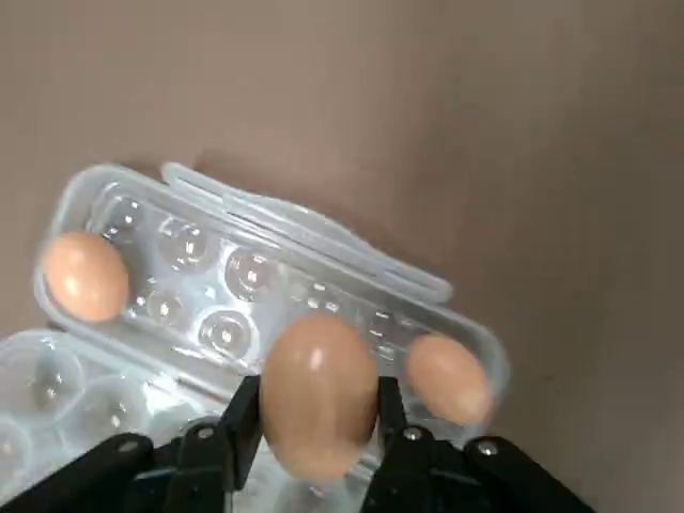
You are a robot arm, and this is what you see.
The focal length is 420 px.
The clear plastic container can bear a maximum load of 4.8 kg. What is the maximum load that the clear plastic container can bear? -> The container can bear a maximum load of 4.8 kg.
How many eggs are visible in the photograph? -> Three eggs are visible.
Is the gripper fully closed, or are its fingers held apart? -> The gripper is partly open, with its fingers held apart around an egg.
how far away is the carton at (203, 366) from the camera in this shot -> 0.29 m.
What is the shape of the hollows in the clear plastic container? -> The hollows are round.
